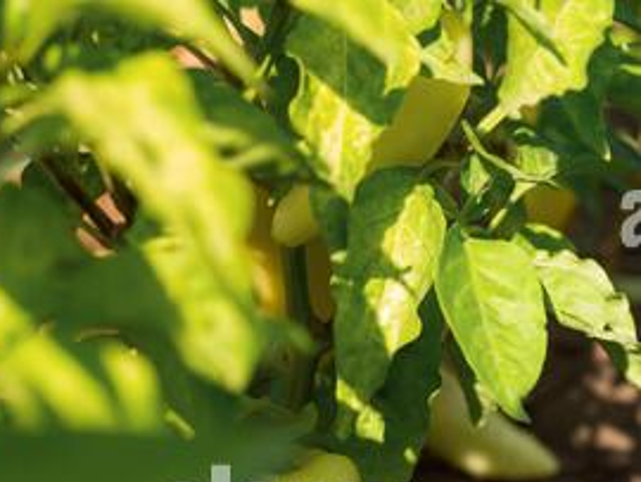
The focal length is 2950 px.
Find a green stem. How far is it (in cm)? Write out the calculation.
Location: (302, 319)
Opposite edges: (297, 248), (302, 407)
Span in the image = √((302 - 297)² + (407 - 248)²) = 159 px
True span ≈ 6.4 cm
Distance = focal length × true span / span in the image = 2950 × 6.4 / 159 = 118.7 cm
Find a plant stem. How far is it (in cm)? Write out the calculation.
Location: (81, 198)
Opposite edges: (43, 157), (117, 238)
Span in the image = √((117 - 43)² + (238 - 157)²) = 110 px
True span ≈ 4.1 cm
Distance = focal length × true span / span in the image = 2950 × 4.1 / 110 = 110.0 cm
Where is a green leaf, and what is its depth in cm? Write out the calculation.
Location: (174, 200)
Opposite edges: (115, 70), (250, 378)
Span in the image = √((250 - 115)² + (378 - 70)²) = 336 px
True span ≈ 9.5 cm
Distance = focal length × true span / span in the image = 2950 × 9.5 / 336 = 83.4 cm
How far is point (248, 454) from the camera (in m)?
0.73
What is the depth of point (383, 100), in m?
1.06
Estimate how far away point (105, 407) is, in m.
0.83
